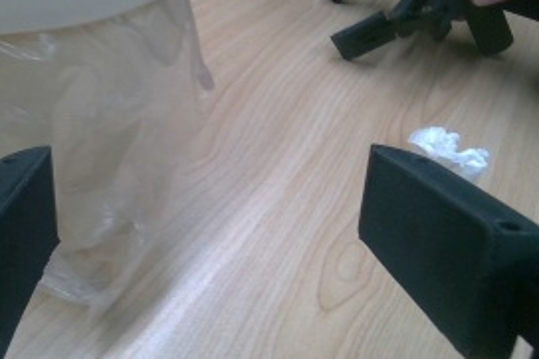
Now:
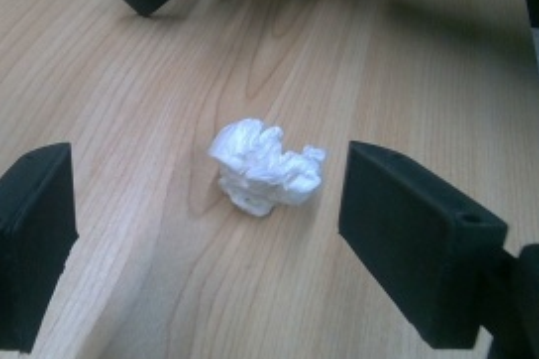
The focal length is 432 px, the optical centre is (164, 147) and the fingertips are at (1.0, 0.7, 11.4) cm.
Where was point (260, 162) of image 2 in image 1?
[446, 149]
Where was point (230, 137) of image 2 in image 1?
[425, 134]
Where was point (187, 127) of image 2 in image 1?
[381, 131]
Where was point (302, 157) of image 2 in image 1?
[474, 150]
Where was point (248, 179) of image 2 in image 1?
[436, 158]
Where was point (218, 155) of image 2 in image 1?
[416, 142]
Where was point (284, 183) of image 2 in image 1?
[462, 162]
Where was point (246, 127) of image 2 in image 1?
[436, 130]
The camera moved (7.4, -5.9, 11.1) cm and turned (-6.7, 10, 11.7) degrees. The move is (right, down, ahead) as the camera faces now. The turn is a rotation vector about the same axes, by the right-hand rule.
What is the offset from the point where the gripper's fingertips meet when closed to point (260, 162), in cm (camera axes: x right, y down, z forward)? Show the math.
In image 1: (446, 149)
Lens distortion: small
Without the rotation = (446, 149) rotated by (6.7, -10, -11.7) degrees = (342, 55)
Parallax in y = 55 - 162 = -107 px
Pixels from centre = 55 - 147 = -92 px
Depth = (focal length · move down - pixels from centre · move ahead) / parallax = (432 · (-5.9) - (-92) · 11.1) / (-107) = (-2548.8 - (-1021.2)) / (-107) = -1527.6 / (-107) = 14.3 cm
Right of the camera = (x - centre x) · depth / focal length = (260 - 164) · 14.3 / 432 = 3.2 cm
Down from the camera = (y - centre y) · depth / focal length = (162 - 147) · 14.3 / 432 = 0.5 cm
From the fingertips = (right, down, depth) - fingertips = (3.2, 0.5, 14.3) - (1.0, 0.7, 11.4) = (2.2, -0.2, 2.9) cm
Is that point where the fingertips would close? no
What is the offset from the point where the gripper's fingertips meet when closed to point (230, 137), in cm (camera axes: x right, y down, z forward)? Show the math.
In image 1: (425, 134)
Lens distortion: small
Without the rotation = (425, 134) rotated by (6.7, -10, -11.7) degrees = (322, 44)
Parallax in y = 44 - 137 = -93 px
Pixels from centre = 44 - 147 = -103 px
Depth = (focal length · move down - pixels from centre · move ahead) / parallax = (432 · (-5.9) - (-103) · 11.1) / (-93) = (-2548.8 - (-1143.3)) / (-93) = -1405.5 / (-93) = 15.1 cm
Right of the camera = (x - centre x) · depth / focal length = (230 - 164) · 15.1 / 432 = 2.3 cm
Down from the camera = (y - centre y) · depth / focal length = (137 - 147) · 15.1 / 432 = -0.3 cm
From the fingertips = (right, down, depth) - fingertips = (2.3, -0.3, 15.1) - (1.0, 0.7, 11.4) = (1.3, -1.0, 3.7) cm
Is that point where the fingertips would close? no
